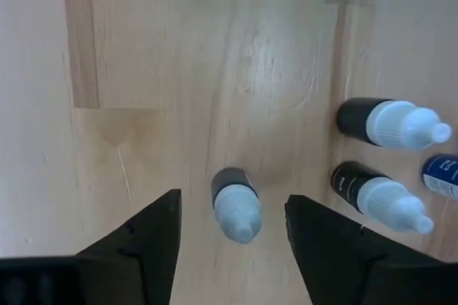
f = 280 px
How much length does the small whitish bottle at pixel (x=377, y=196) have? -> 47 mm
